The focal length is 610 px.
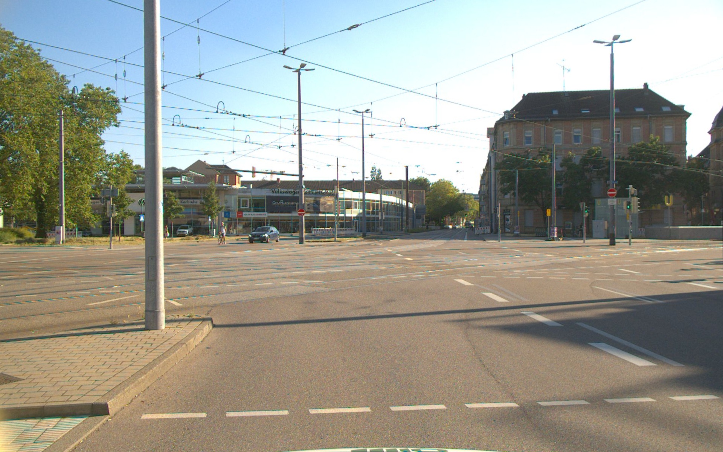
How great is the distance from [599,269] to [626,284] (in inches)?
185

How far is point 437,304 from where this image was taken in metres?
12.3

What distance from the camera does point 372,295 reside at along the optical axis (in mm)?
13672

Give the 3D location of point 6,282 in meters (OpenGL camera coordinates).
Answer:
(-10.30, -1.63, -17.36)

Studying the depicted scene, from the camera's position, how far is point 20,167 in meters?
56.9

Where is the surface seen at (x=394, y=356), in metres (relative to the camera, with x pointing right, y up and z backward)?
(0.33, -1.57, -7.49)

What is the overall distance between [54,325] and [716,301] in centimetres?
1325

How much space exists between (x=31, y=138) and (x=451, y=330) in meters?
56.8

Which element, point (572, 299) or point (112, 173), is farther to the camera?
point (112, 173)

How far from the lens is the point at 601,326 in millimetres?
10024

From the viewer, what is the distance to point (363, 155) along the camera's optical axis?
7176cm

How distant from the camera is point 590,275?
1915 centimetres

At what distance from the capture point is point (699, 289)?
15687mm

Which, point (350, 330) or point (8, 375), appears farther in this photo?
point (350, 330)

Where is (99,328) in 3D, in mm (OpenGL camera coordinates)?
(-3705, -1396, -8406)

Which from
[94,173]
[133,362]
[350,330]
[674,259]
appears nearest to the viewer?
[133,362]

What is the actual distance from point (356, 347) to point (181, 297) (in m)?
6.45

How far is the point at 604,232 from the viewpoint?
6497 cm

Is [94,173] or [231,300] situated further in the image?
[94,173]

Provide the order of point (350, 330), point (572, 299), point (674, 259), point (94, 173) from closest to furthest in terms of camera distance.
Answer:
point (350, 330) < point (572, 299) < point (674, 259) < point (94, 173)

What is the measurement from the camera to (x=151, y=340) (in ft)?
24.6

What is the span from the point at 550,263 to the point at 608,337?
15.3 m

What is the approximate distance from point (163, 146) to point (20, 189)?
56352 millimetres
